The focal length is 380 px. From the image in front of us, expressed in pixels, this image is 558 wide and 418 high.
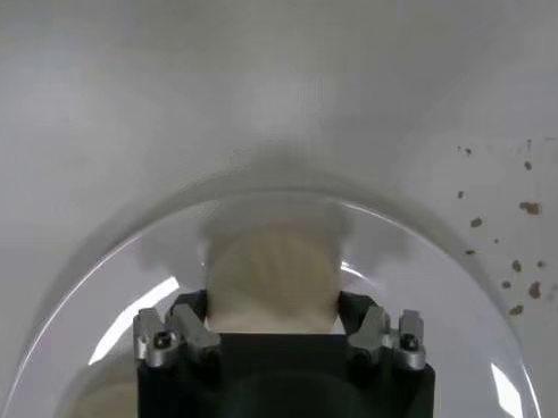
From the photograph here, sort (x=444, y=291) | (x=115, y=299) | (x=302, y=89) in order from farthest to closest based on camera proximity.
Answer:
(x=302, y=89), (x=444, y=291), (x=115, y=299)

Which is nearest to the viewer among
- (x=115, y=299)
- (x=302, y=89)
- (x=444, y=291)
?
(x=115, y=299)

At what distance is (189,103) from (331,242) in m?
0.13

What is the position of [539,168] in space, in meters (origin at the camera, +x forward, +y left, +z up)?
(0.275, -0.183, 0.028)

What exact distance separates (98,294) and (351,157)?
18.3 centimetres

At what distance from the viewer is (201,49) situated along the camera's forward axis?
256 mm

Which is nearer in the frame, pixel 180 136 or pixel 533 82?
pixel 180 136

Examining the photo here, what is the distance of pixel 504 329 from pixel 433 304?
42mm

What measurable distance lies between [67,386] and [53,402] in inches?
0.43

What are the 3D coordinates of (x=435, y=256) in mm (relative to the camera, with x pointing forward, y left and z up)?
(233, -94, -28)

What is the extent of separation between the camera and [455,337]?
0.785ft

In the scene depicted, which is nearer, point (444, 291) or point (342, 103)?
point (444, 291)

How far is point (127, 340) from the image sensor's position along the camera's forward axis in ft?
0.73

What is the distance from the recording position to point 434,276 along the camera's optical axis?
0.23 m

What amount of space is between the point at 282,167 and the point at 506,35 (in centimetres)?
19.1

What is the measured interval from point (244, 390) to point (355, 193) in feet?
0.53

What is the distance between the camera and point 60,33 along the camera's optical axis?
0.25 metres

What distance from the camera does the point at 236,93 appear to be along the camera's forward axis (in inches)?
10.08

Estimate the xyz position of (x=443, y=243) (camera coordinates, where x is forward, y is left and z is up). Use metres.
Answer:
(0.262, -0.111, -0.024)

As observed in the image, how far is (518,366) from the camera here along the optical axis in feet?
0.77

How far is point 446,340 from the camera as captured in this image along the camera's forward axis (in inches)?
9.47

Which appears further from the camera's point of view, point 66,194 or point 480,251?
point 480,251

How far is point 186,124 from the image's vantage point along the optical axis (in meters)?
0.25
